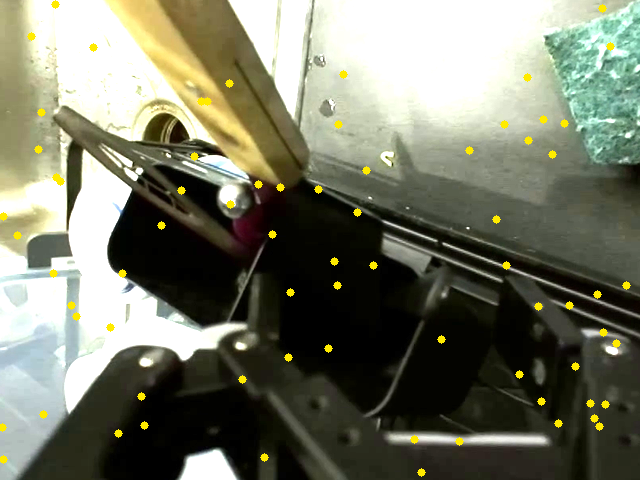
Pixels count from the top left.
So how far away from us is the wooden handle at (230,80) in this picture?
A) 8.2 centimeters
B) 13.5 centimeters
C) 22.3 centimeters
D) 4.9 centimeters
B

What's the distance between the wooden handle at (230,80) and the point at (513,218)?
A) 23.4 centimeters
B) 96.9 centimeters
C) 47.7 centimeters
A

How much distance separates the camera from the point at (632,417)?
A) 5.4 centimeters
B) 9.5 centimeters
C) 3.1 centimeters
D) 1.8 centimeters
B

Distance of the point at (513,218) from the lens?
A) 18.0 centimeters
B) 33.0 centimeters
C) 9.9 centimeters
B

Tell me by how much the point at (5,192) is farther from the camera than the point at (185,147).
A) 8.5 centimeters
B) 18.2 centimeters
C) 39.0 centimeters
C

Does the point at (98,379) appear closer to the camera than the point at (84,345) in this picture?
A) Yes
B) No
A

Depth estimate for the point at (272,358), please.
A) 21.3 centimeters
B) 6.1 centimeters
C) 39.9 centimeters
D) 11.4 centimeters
D

